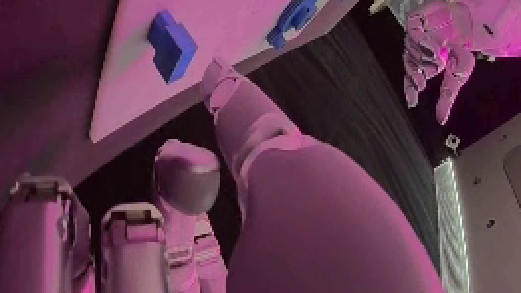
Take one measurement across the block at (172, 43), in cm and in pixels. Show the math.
True size ≈ 2.2 cm
Endpoints: (153, 57), (189, 32)
Size in pixels = √((189 − 153)² + (57 − 32)²) = 44 px
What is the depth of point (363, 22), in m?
2.527
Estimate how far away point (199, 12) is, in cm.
15.1
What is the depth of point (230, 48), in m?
0.252
